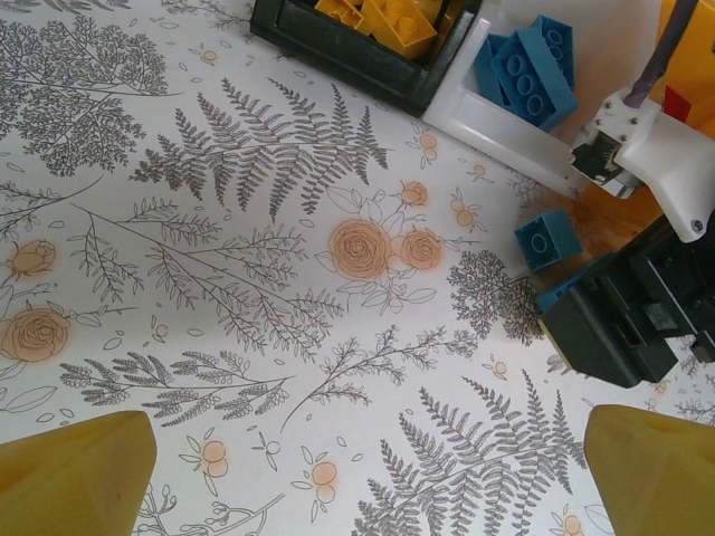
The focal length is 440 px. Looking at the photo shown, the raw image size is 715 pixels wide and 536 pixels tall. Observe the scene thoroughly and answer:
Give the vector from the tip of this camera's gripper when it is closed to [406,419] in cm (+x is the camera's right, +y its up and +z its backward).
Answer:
(2.4, -5.2, -15.6)

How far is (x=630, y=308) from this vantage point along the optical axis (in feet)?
0.675

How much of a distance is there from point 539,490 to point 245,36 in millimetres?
348

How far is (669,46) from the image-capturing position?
178mm

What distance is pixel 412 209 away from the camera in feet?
0.955

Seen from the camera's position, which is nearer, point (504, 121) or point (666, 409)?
point (504, 121)

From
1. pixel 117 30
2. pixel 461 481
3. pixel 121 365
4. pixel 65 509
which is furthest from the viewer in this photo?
pixel 117 30

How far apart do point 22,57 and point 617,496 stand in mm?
338

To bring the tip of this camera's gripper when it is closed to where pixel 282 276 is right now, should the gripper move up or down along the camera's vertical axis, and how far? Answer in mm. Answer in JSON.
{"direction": "up", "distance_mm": 30}

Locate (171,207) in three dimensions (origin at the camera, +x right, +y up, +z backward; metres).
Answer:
(-0.108, 0.035, -0.247)

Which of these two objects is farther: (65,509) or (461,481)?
(461,481)

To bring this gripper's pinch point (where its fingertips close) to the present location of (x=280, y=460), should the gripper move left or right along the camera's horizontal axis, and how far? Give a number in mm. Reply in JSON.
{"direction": "left", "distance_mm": 44}

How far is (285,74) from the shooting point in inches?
11.56

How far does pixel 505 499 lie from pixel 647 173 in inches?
7.59

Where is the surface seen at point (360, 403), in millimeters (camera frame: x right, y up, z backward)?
(-1, -76, -245)

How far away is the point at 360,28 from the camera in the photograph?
11.72 inches

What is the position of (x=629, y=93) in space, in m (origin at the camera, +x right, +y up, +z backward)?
(0.123, 0.080, -0.197)

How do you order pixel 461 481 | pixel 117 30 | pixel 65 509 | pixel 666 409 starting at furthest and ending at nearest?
pixel 666 409, pixel 117 30, pixel 461 481, pixel 65 509

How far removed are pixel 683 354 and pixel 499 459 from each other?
176mm

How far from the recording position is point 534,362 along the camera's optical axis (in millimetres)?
283

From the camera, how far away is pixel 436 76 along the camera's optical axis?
0.266 m

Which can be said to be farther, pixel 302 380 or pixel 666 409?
pixel 666 409

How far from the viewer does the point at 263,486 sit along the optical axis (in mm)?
220

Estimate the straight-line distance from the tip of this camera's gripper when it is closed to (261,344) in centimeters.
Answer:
15.6

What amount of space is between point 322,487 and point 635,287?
0.613ft

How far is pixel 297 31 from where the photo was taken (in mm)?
263

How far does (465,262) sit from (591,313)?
88 mm
